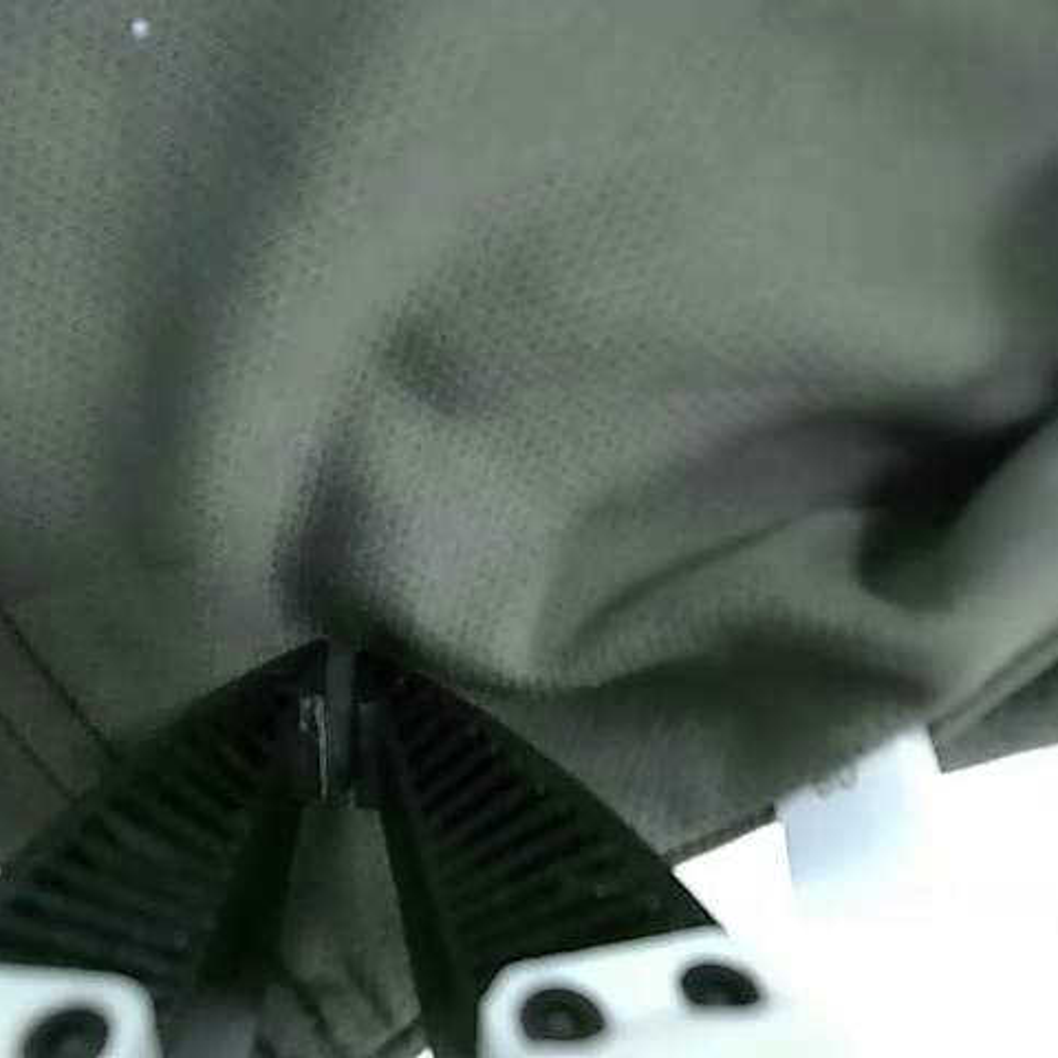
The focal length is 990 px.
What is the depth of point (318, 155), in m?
0.096
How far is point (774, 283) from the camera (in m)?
0.109
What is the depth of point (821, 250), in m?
0.111
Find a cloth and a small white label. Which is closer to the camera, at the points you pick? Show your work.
Cloth: pixel (611, 362), depth ≈ 11.0 cm
Small white label: pixel (856, 827), depth ≈ 13.2 cm
Depths: 11.0 < 13.2
Closer: cloth
